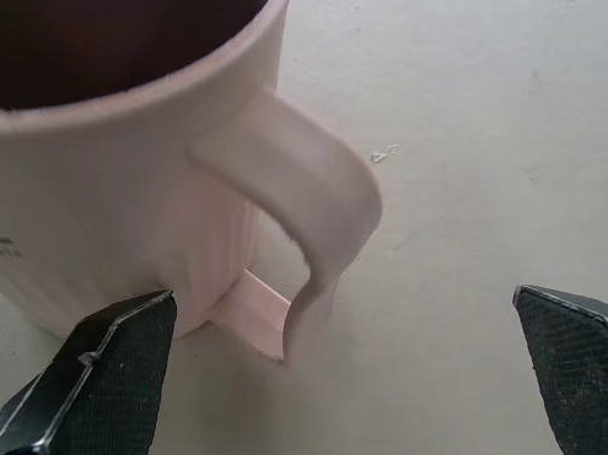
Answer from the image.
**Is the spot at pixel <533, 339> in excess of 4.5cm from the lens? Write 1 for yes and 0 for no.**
1

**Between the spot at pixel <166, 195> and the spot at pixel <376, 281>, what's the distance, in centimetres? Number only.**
8.6

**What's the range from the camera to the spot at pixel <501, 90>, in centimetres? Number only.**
20.6

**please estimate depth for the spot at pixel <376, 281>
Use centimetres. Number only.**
14.8

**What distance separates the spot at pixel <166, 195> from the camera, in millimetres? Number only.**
78

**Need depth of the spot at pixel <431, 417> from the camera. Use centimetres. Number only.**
12.6

